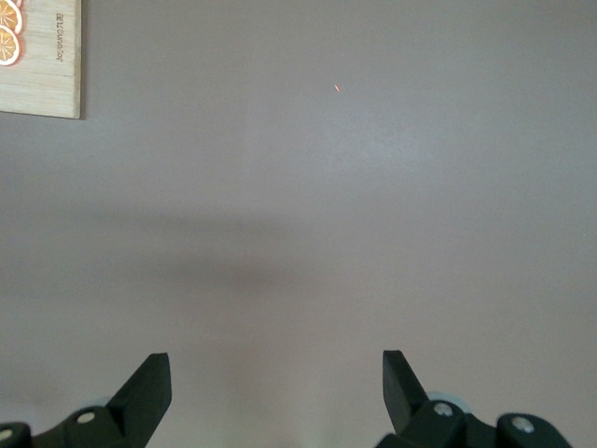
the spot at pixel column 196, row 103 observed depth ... 23.0 inches
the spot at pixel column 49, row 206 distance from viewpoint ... 24.1 inches
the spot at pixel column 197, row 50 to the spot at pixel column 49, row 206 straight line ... 14.3 inches
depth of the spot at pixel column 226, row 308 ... 24.9 inches
